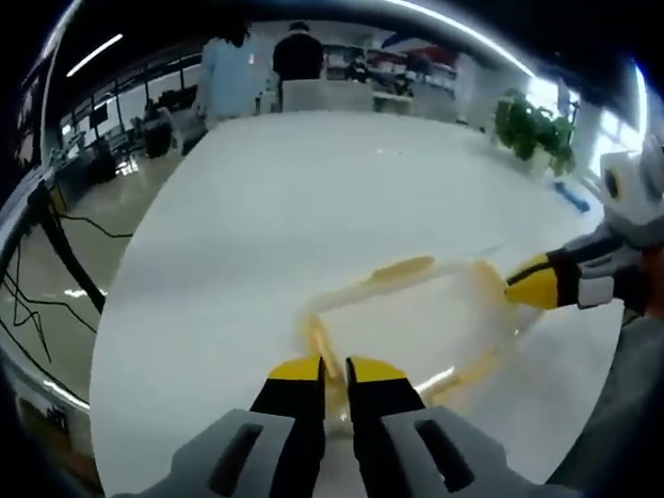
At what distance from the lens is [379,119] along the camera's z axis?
31.59 inches

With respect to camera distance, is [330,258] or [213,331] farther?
[330,258]

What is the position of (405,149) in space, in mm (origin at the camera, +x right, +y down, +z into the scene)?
(176, -238, 487)

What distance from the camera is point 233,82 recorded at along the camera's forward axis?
4.641 ft

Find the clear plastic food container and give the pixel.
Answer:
(414, 319)

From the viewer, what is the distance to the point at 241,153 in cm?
44.9

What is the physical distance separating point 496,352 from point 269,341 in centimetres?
18.3

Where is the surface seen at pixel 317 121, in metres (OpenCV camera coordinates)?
(-0.053, -0.449, 0.706)

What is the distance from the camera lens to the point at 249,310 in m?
0.170

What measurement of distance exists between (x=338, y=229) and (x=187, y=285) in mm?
169

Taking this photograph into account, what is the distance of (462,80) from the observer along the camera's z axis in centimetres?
341.2

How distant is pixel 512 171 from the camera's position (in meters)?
0.512

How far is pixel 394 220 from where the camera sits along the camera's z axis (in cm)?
26.4

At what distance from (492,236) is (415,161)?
0.812 feet

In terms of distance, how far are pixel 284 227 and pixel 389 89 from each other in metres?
4.885

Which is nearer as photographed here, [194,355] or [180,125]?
[194,355]

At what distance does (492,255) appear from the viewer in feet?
0.734
